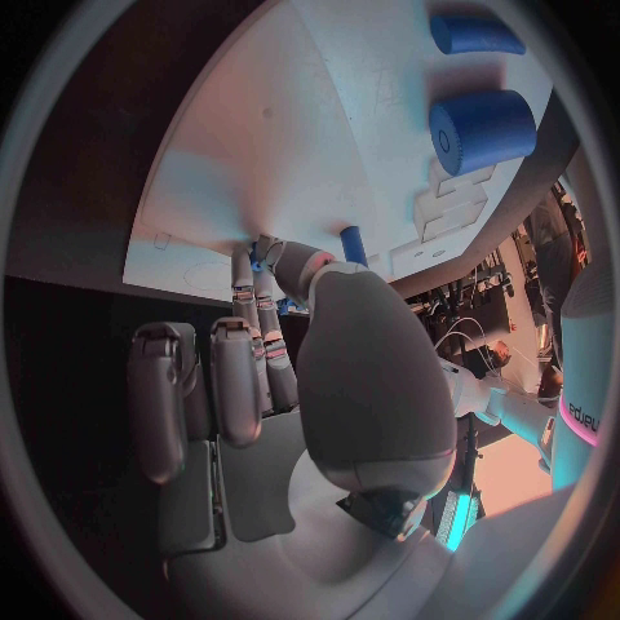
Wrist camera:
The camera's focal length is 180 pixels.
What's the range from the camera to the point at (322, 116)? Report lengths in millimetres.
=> Approximately 62 millimetres.
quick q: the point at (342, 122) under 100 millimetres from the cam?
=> Yes.
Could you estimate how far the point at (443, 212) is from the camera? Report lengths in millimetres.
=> Close to 113 millimetres.
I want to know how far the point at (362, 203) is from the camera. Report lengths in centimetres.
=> Looks like 11.9 centimetres.
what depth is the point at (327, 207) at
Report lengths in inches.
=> Looks like 4.6 inches.
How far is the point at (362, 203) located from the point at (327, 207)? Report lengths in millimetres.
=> roughly 28 millimetres
